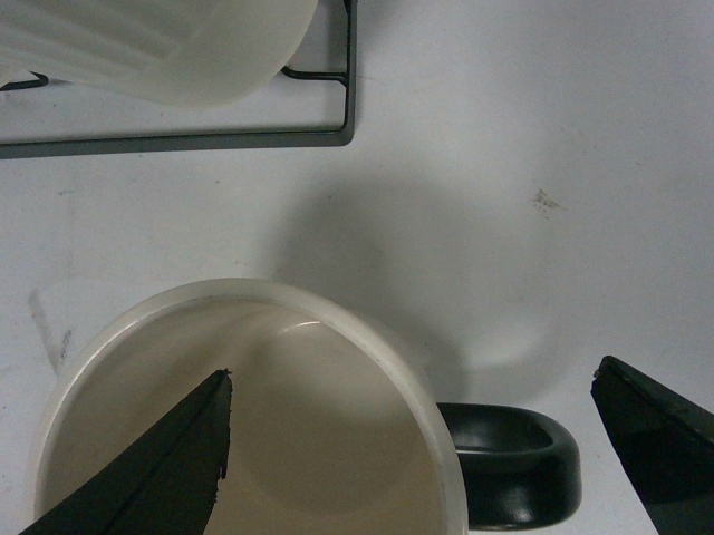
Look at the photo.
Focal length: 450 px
Of the rack located at [224, 140] and the ribbed mug located at [156, 45], the object with the smaller distance to the gripper's fingertips is the ribbed mug.
The displacement taking the rack located at [224, 140] to the cup located at [336, 445], expressed in the camera's left/right, up/down and forward/back, is 49 mm right, 120 mm down and 26 mm back.
